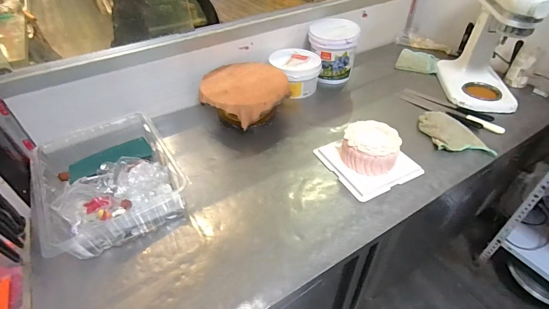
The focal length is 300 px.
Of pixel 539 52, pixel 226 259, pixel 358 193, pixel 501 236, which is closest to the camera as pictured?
pixel 226 259

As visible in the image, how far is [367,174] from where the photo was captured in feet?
2.723

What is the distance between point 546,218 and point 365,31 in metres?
1.052

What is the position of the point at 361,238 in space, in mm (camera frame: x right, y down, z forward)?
(207, 199, 714)

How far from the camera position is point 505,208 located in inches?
52.38

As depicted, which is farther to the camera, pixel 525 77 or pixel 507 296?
pixel 507 296

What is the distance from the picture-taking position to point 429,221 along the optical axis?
1.305 m

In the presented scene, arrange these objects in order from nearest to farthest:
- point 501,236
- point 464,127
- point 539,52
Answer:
point 464,127 → point 539,52 → point 501,236

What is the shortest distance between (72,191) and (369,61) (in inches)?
48.79

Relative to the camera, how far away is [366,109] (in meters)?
1.108

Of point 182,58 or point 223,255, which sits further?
point 182,58

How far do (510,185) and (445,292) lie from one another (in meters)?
0.538

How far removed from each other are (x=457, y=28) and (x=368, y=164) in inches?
37.73

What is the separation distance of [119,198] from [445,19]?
59.09 inches

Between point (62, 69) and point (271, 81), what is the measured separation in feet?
2.047

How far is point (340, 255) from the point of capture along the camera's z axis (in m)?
0.677

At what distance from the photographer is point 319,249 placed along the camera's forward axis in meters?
0.681

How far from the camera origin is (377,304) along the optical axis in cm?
123.7

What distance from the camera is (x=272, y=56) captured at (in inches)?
46.19

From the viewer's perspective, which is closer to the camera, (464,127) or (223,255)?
(223,255)

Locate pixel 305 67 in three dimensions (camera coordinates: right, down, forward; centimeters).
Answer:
(11.5, -31.8, 110.3)

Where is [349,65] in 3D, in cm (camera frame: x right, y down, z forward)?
(29.3, -35.1, 118.5)

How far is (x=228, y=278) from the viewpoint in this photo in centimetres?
65.2
